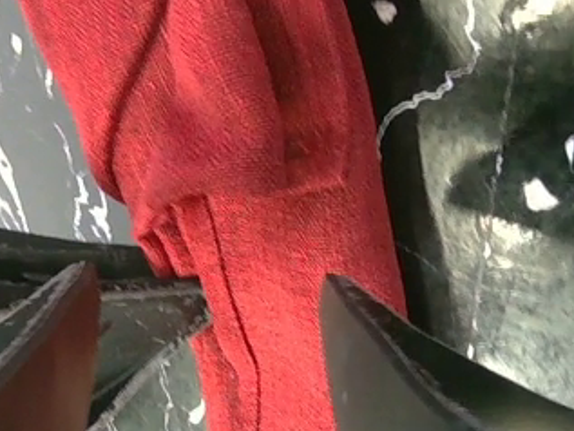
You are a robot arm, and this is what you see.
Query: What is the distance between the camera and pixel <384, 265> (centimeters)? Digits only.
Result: 16.5
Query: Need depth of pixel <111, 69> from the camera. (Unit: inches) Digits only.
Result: 7.0
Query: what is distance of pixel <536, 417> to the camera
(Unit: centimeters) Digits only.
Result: 7.8
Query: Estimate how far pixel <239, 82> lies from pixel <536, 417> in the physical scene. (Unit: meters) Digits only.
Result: 0.090
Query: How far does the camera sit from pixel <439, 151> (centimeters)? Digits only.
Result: 15.7
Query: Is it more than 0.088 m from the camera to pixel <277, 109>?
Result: yes
